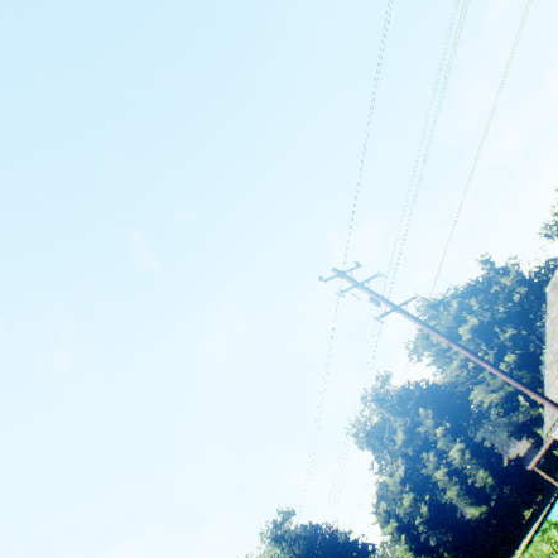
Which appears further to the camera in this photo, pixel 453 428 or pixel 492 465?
pixel 453 428

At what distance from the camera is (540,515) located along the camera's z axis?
32054 mm

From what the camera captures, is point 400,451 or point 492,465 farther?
point 400,451

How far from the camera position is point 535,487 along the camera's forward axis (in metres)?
40.0

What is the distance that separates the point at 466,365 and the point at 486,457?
450 inches

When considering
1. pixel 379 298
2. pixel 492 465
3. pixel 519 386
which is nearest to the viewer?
pixel 519 386

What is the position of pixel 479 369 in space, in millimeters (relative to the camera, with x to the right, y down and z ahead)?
(25994, 11733, 48698)

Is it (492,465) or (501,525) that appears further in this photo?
(492,465)

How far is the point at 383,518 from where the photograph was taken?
3874cm

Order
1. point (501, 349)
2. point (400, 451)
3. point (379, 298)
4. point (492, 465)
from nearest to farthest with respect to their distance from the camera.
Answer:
point (379, 298) < point (492, 465) < point (501, 349) < point (400, 451)

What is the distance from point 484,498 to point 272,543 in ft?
86.1

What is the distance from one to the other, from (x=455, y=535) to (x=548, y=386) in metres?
25.7

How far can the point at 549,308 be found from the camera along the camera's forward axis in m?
22.3

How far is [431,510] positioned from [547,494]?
13140 mm

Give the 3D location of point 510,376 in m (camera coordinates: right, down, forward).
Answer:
(6.57, 2.77, 10.53)

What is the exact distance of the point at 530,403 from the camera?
139 ft

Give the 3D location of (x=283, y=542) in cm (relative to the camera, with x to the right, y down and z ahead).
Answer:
(76, 3325, 4764)

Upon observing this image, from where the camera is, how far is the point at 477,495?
4102cm

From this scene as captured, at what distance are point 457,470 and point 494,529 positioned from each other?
22.5 feet

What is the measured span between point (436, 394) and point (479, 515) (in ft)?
88.8

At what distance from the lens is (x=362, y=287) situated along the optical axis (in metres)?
14.1

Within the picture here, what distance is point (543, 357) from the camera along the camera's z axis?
42.0 meters

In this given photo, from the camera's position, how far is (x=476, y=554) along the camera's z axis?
35.7 meters
